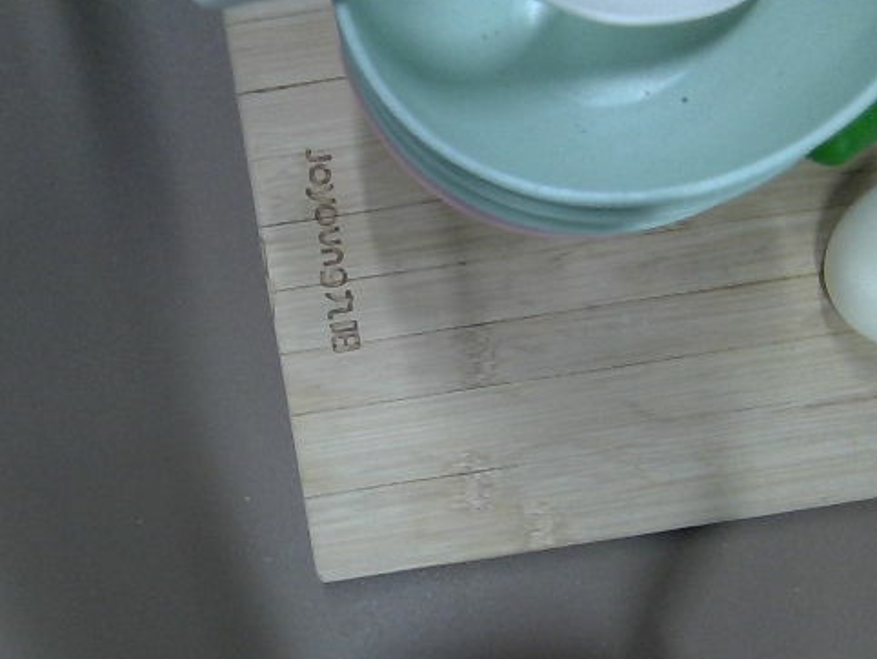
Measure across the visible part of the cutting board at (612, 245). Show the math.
Actual span: about 20.0 cm
Edge pixels: (272, 295), (839, 213)
Span in the image = sqrt((839 - 272)^2 + (295 - 213)^2) = 573 px
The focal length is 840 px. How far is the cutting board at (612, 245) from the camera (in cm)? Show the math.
Distance from the camera = focal length * actual span / span in the image = 840 * 20.0 / 573 = 29.3 cm
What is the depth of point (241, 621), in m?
0.33
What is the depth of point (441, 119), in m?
0.20
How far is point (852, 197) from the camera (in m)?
0.29
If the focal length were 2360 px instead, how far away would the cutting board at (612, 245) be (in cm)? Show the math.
Distance from the camera = focal length * actual span / span in the image = 2360 * 20.0 / 573 = 82.4 cm
